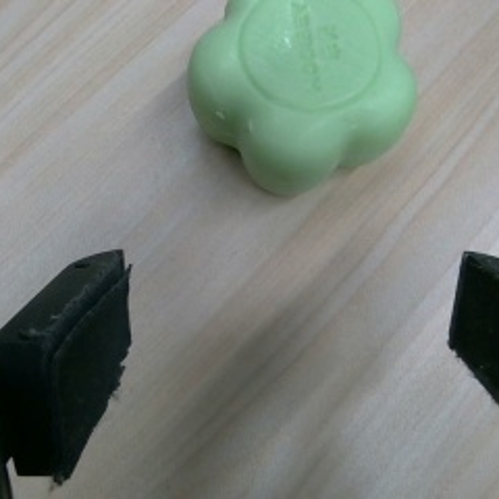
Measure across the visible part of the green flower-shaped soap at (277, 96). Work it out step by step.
Physical size: about 6.2 cm
Endpoints: (190, 96), (414, 96)
Apparent size = 414 - 190 = 224 px
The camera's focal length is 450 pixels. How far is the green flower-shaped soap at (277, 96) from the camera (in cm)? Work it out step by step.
Distance = focal length * physical size / apparent size = 450 * 6.2 / 224 = 12.5 cm
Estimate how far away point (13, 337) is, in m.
0.06
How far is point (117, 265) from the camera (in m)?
0.09
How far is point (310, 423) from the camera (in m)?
0.14
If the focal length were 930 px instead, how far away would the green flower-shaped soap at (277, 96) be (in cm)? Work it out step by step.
Distance = focal length * physical size / apparent size = 930 * 6.2 / 224 = 25.7 cm
